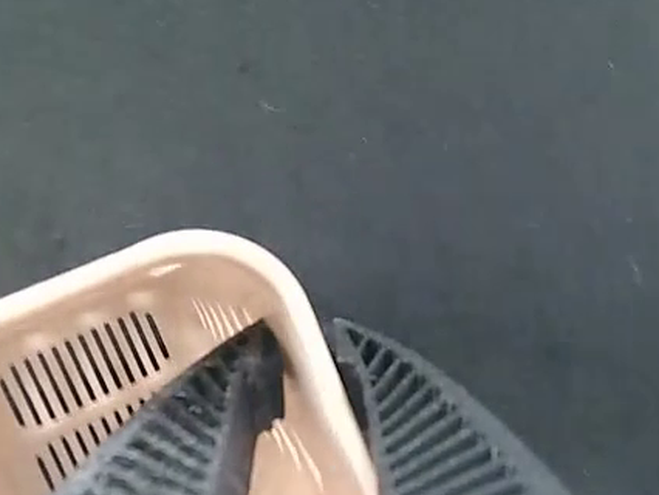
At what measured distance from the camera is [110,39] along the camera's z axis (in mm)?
303

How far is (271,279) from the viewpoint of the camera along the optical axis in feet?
0.406

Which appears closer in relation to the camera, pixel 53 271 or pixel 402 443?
pixel 402 443

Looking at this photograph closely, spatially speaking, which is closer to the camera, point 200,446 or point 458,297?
point 200,446

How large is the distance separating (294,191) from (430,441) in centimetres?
19.0

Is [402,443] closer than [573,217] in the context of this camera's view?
Yes

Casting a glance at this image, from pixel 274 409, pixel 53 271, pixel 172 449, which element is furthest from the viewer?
pixel 53 271

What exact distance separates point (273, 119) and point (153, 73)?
5.5 cm

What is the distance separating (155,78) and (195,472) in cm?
23.2

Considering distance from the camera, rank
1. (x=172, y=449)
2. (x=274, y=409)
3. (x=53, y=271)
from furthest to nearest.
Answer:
(x=53, y=271) > (x=274, y=409) > (x=172, y=449)

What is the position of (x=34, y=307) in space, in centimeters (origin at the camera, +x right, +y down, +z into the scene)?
(-5.4, 1.1, 13.1)

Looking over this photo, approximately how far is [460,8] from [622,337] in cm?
16.1

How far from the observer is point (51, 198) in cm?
27.4

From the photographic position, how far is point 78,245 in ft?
0.879

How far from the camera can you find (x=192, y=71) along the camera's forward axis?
0.299 meters

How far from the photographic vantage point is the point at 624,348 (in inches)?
10.42

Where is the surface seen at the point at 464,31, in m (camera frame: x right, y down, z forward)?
(0.061, -0.097, 0.312)

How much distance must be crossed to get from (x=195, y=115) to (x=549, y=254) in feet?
0.507

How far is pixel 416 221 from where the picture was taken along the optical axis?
27.8 cm

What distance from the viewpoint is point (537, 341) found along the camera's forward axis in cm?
26.4

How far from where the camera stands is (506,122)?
0.296 metres

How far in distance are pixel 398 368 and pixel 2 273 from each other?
0.197 metres

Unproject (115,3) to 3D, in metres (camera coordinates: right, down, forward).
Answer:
(-0.094, -0.107, 0.309)
